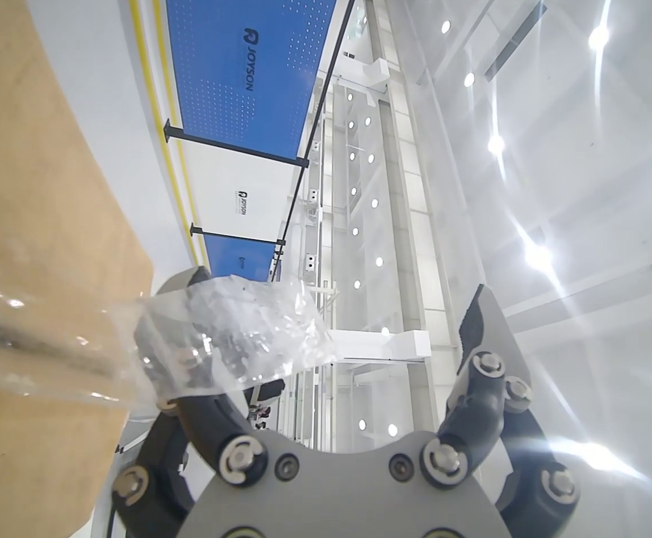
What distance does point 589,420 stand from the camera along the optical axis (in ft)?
10.50

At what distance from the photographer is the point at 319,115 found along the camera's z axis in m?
2.03

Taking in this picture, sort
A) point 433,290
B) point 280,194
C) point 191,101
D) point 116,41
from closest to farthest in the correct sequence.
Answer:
point 116,41 < point 191,101 < point 280,194 < point 433,290

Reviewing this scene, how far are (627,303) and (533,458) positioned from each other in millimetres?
4807

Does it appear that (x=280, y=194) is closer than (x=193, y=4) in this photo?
No

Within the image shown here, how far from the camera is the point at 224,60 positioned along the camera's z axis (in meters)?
1.74

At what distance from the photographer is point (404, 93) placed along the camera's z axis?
24.397 ft

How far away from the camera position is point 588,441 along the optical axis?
10.414ft

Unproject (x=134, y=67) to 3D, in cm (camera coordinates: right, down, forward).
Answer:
(-110.9, -115.8, 156.9)

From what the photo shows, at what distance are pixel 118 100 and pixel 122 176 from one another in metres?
0.43

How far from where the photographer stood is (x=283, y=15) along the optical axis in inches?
59.58

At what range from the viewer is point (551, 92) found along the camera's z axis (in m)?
3.96

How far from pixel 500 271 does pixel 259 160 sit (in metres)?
4.52

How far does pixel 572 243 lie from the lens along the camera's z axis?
11.972 ft

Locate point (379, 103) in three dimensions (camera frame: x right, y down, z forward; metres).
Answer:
(1.570, -4.933, 8.001)

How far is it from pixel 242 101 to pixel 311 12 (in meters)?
0.73

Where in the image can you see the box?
(37, 233)

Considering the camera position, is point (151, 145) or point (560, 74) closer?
point (151, 145)
